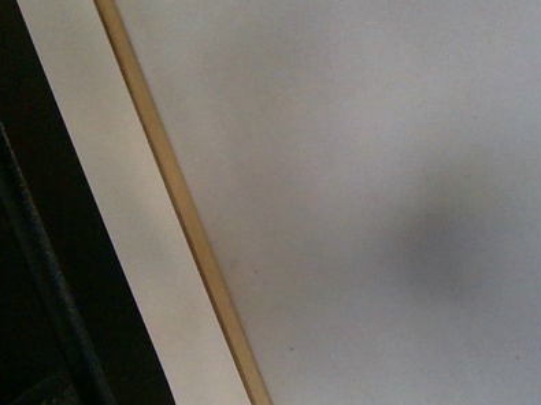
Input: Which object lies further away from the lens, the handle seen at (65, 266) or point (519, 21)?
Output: Point (519, 21) sits farther back.
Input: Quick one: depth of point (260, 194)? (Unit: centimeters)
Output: It's about 24.0 cm away.
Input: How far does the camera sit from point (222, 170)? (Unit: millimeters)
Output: Roughly 248 mm from the viewpoint.
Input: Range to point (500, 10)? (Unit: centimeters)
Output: It's roughly 18.9 cm from the lens.
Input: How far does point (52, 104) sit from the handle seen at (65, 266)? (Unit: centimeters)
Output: It comes to 2.9 cm.
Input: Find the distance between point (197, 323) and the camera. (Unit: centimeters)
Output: Estimated at 25.7 cm.
